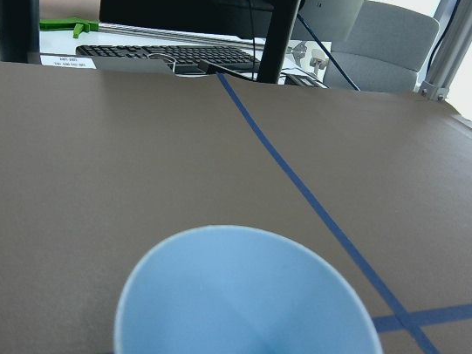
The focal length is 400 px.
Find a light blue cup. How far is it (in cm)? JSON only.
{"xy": [207, 314], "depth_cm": 19.7}
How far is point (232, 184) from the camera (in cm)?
34.7
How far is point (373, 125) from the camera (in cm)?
52.5
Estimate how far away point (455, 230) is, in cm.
34.8
